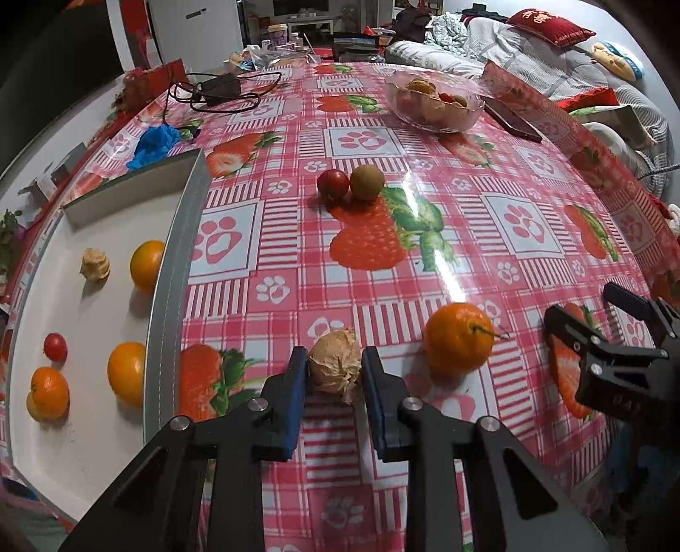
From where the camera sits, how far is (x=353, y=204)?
183 millimetres

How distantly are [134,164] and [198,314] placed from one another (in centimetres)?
25.7

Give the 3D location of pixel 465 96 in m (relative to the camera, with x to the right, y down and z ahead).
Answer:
(0.175, -0.257, 0.242)

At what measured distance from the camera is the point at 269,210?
18.1 cm

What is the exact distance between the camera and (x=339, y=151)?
0.222 m

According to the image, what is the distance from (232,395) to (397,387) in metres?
0.083

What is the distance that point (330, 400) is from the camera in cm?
11.8

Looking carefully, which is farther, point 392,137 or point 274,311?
point 392,137

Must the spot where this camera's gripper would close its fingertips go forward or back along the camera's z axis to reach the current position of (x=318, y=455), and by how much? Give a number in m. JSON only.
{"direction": "back", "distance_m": 0.026}

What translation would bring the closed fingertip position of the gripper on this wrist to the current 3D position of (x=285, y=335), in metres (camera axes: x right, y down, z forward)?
(-0.025, -0.011, 0.005)

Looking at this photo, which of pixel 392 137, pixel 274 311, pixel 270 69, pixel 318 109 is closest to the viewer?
pixel 274 311

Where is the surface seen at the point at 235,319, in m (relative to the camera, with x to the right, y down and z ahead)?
(-0.056, 0.016, 0.140)

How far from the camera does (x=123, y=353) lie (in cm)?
9.5

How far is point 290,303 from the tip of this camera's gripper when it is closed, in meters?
0.039

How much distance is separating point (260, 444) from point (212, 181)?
22.5 centimetres

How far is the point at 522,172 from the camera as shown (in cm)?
21.9

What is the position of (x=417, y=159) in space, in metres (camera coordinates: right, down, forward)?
(0.079, -0.123, 0.215)

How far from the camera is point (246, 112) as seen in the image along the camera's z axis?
11.49 inches

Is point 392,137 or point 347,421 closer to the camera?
point 347,421

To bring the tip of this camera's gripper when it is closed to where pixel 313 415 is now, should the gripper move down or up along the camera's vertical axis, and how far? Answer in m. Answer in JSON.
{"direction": "down", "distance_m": 0.025}

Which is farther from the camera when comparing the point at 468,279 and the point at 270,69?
the point at 270,69

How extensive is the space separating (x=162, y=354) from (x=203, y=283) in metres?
0.059

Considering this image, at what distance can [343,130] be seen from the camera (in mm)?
245

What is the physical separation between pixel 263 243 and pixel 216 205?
6.7cm

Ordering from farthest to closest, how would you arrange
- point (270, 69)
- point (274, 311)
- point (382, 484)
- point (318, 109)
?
point (270, 69) > point (318, 109) > point (274, 311) > point (382, 484)

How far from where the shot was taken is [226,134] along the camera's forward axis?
0.257m

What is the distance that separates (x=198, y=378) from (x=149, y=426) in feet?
0.148
